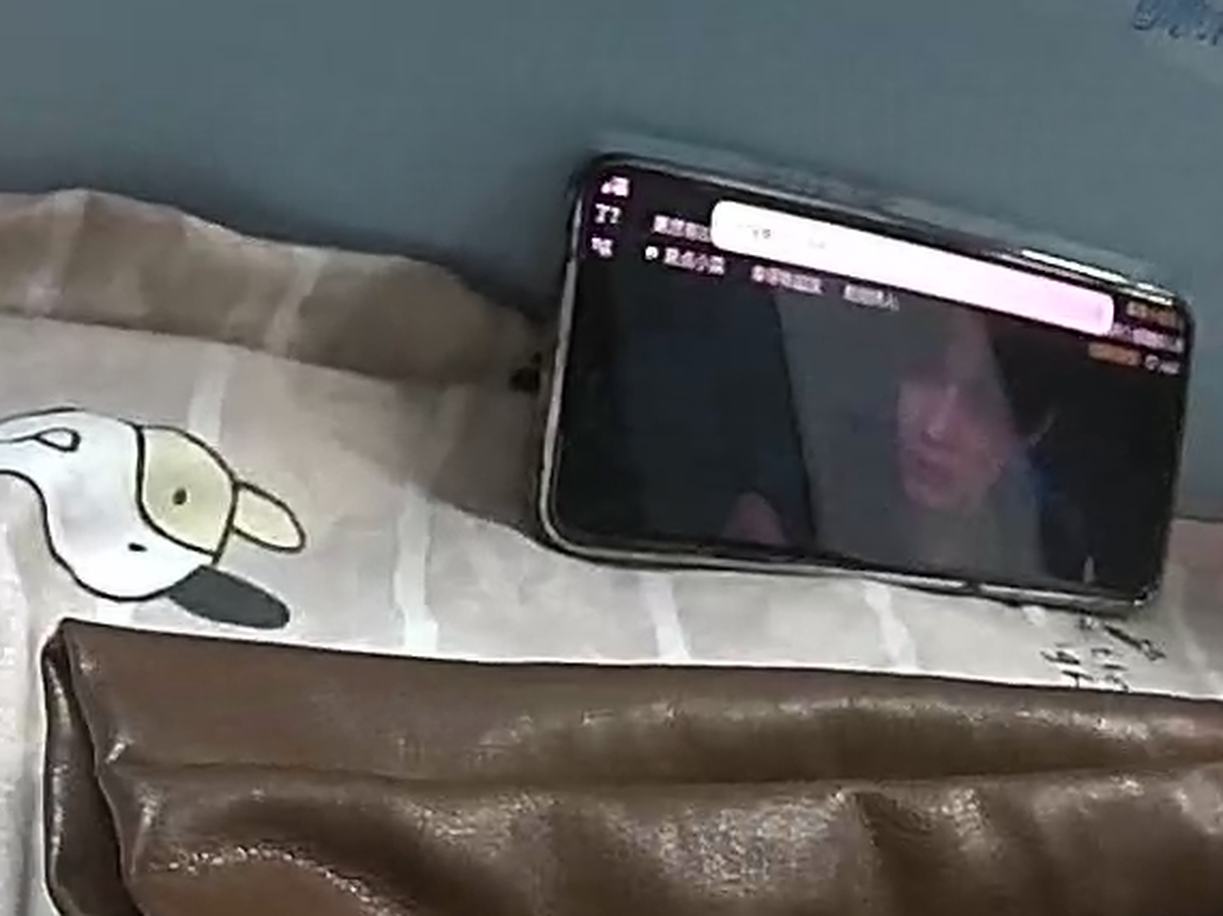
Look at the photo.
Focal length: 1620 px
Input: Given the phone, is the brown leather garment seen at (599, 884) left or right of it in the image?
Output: left
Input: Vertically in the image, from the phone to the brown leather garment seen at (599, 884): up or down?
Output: down
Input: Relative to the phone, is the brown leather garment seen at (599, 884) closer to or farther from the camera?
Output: closer
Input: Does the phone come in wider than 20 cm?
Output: no
